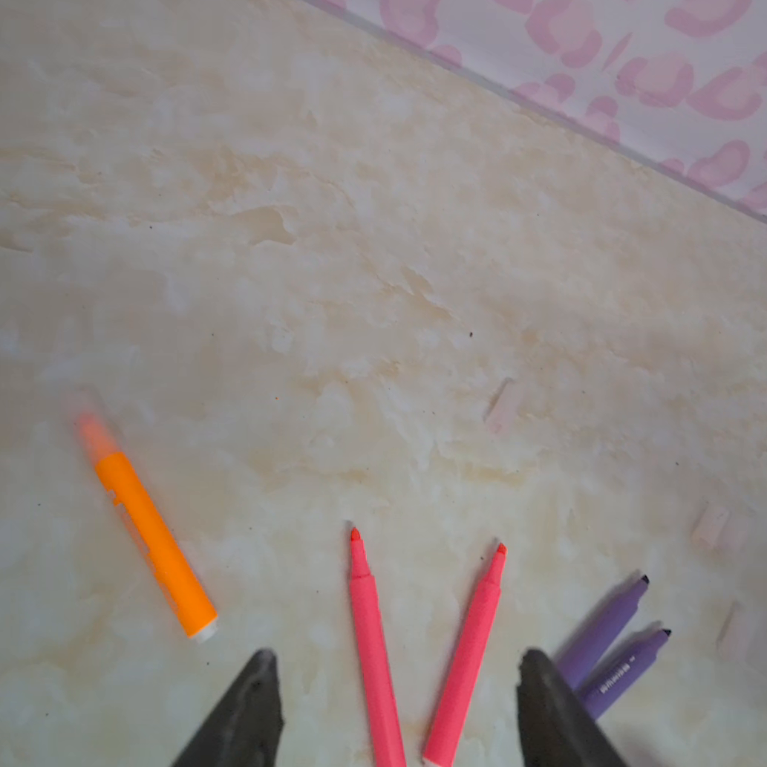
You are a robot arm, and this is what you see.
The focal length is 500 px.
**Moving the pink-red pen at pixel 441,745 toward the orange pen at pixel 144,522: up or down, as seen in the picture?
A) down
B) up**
B

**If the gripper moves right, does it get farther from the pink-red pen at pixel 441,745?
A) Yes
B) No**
B

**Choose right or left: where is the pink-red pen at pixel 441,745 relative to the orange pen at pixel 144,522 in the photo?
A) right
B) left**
A

